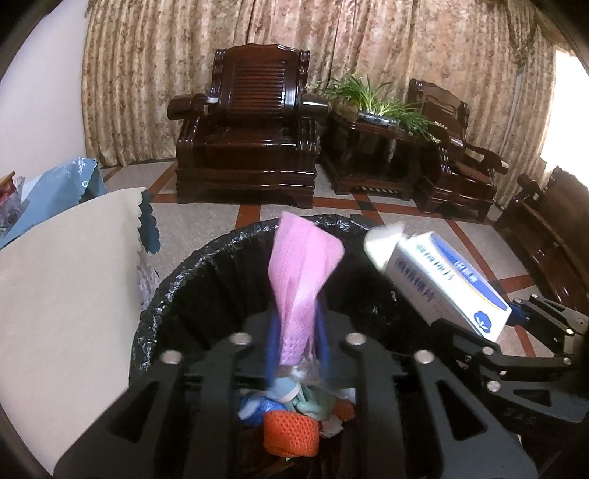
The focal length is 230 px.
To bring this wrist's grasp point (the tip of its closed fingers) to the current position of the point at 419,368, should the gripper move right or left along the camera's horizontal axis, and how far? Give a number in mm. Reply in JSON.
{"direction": "right", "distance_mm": 43}

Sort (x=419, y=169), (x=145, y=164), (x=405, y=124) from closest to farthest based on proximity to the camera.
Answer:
(x=405, y=124) < (x=419, y=169) < (x=145, y=164)

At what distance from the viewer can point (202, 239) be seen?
39.37 inches

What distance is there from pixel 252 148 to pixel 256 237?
967 mm

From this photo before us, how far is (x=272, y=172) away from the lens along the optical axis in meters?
1.144

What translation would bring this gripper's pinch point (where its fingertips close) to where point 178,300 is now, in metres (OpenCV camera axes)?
(-0.101, 0.015, 0.041)

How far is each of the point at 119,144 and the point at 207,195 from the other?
1.358 m

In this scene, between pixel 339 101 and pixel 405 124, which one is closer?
pixel 405 124

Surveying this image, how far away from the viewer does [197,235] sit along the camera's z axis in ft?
3.330

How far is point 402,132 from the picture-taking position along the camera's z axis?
1.237 m

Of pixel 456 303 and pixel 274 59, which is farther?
pixel 274 59

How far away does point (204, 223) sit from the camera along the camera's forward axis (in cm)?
109.2

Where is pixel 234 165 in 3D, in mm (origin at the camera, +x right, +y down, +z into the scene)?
(-322, -401, 1110)

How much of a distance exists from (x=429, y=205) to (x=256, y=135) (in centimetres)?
124.2

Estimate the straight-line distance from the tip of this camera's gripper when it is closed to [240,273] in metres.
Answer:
0.120

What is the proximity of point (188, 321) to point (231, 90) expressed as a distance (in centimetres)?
167.3

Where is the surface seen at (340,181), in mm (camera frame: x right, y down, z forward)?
(287, -395, 1417)

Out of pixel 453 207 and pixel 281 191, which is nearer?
pixel 281 191

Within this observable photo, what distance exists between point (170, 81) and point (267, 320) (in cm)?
215.7

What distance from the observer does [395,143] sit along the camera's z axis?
175.0 centimetres

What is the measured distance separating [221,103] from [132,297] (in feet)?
5.197

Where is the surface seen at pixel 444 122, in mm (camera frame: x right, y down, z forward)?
(1349, -1088, 1526)

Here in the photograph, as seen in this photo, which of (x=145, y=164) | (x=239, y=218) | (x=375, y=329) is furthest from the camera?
(x=145, y=164)

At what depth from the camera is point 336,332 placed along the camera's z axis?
8.7cm

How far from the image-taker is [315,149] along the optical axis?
3.579ft

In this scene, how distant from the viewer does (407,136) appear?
49.13 inches

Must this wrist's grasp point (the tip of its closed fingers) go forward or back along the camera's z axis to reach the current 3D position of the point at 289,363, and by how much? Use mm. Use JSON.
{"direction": "back", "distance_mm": 37}
